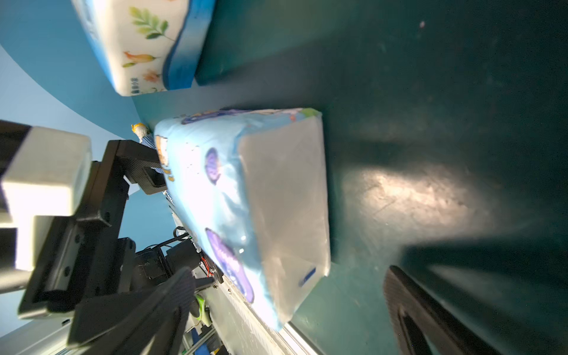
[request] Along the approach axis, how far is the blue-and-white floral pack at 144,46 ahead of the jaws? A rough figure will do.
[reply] Around 10 centimeters forward.
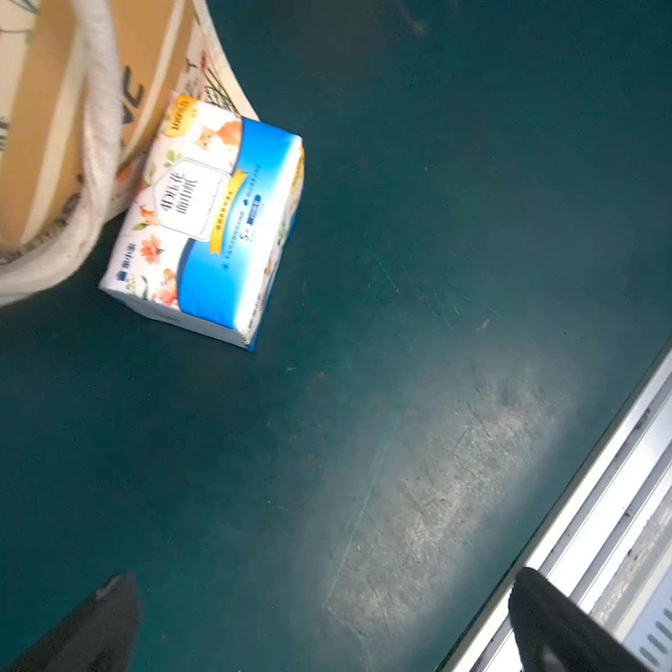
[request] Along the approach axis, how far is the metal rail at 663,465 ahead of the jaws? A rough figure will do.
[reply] Around 17 centimeters forward.
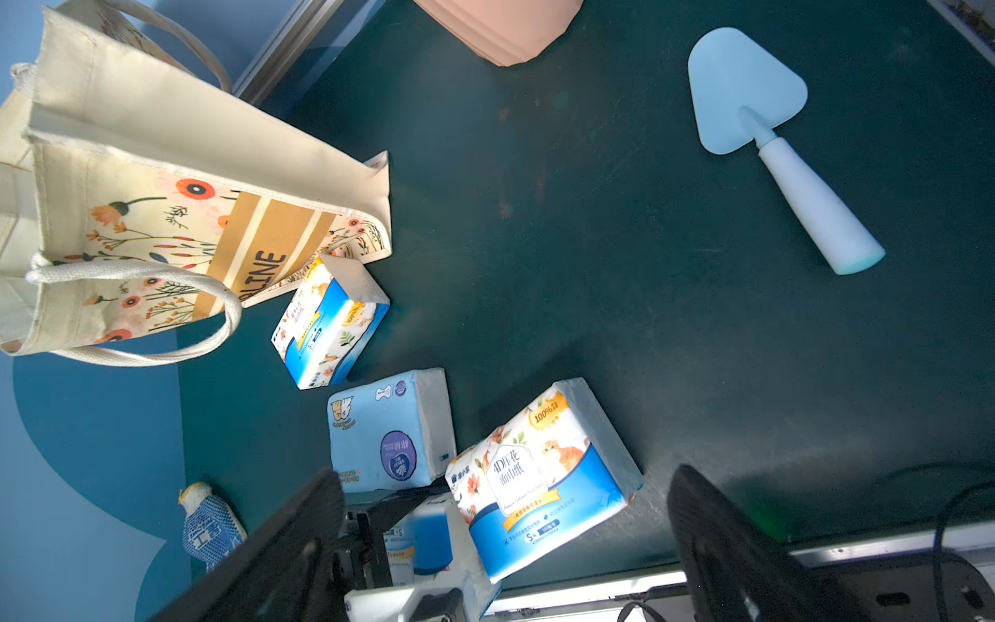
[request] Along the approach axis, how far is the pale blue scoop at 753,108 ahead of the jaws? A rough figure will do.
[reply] Around 24 centimeters forward.
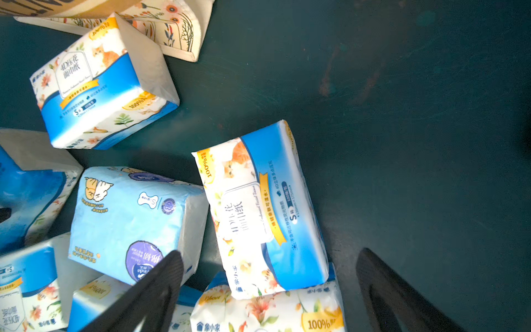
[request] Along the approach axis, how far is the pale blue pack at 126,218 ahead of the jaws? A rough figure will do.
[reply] Around 8 centimeters forward.
